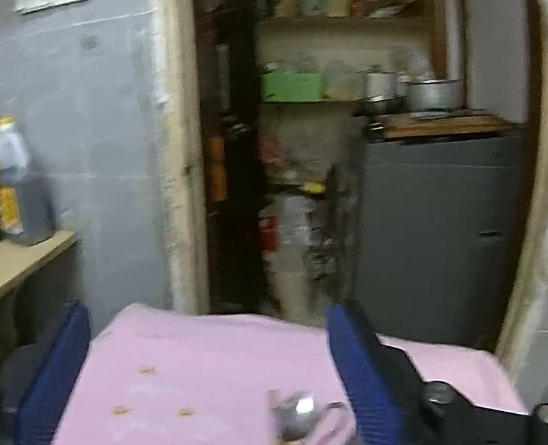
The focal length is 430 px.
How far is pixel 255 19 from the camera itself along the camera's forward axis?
5.053ft

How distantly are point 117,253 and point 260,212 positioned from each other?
0.888 m

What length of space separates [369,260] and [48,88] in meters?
0.892

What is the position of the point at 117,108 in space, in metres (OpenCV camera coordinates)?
(-0.283, -0.208, 0.720)

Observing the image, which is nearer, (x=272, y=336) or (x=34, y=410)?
(x=34, y=410)

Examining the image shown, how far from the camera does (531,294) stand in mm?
745

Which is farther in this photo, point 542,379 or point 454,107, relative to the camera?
point 454,107

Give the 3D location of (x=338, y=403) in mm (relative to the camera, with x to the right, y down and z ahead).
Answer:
(71, 187, 411)

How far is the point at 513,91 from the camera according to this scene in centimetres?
114.1

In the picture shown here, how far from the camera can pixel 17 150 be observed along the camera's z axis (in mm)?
695

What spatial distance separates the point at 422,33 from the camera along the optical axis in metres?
1.808

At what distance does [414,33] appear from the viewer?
1.813 meters

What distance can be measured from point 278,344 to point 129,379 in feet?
0.582

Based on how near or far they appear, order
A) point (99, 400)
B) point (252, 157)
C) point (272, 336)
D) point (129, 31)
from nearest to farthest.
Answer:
point (99, 400) < point (272, 336) < point (129, 31) < point (252, 157)

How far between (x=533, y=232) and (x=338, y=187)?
0.914m

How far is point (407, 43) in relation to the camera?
1.834m

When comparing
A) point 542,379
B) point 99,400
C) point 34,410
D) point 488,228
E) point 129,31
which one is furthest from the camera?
point 488,228

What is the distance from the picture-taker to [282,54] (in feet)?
6.331

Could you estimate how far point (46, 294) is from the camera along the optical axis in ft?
2.925

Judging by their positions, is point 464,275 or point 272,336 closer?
point 272,336

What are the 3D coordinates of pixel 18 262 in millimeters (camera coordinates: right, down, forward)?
(-464, 80, 678)

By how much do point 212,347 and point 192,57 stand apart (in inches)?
20.49

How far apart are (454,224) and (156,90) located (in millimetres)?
841
